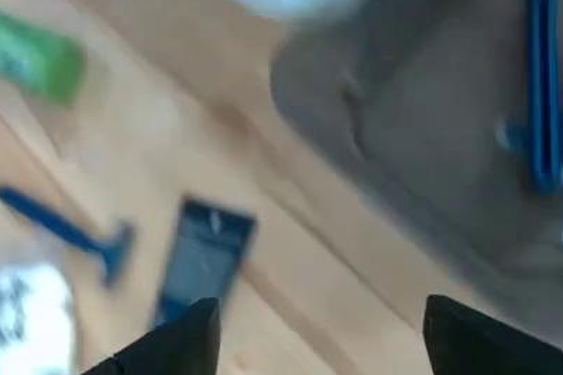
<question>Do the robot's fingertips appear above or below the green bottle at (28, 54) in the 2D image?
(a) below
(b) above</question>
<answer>a</answer>
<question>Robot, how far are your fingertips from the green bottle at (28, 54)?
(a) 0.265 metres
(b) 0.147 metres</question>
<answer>a</answer>
